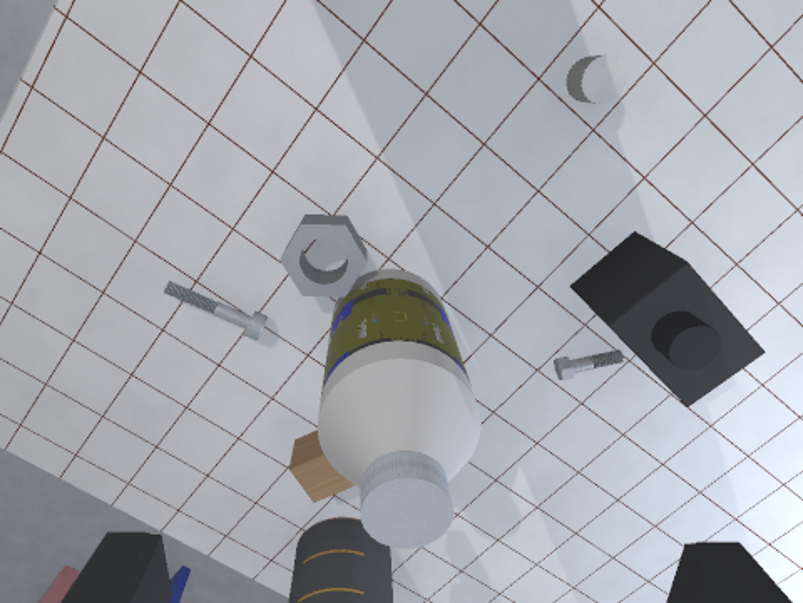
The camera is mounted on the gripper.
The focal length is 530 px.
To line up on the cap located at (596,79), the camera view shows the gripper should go up.
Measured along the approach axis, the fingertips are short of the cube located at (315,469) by 0.176 m.
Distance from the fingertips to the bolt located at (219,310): 0.215 m.
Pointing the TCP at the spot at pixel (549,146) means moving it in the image up.
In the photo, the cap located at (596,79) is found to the right of the gripper.
